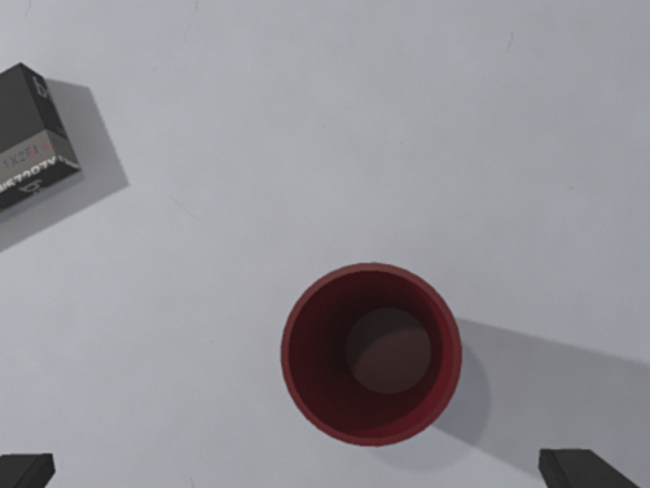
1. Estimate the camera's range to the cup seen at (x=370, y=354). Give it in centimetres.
31 cm.
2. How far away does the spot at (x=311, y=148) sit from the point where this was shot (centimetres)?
34 cm.
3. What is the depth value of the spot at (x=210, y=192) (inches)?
14 in.
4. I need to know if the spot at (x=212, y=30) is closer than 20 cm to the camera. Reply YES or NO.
NO.
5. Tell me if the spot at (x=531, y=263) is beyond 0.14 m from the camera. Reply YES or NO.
YES.
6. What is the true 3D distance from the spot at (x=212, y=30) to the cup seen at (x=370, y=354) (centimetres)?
19 cm.
